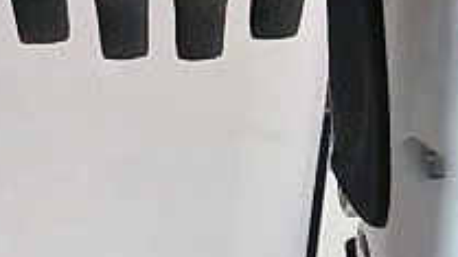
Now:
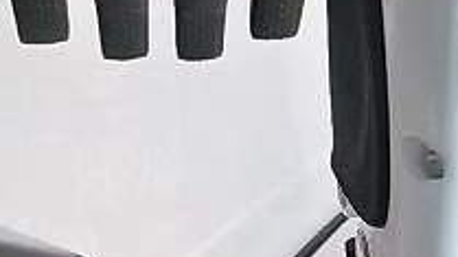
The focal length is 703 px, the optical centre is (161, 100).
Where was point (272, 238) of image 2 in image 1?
out of view
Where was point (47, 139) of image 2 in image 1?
out of view
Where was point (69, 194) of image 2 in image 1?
out of view
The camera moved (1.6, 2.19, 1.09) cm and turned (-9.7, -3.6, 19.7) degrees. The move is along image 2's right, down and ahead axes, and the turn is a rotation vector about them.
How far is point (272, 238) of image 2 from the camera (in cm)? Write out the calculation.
In image 1: out of view, so can't triangulate
Estimated depth ≈ 107.3 cm
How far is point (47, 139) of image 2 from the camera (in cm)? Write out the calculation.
In image 1: out of view, so can't triangulate
Estimated depth ≈ 75.0 cm
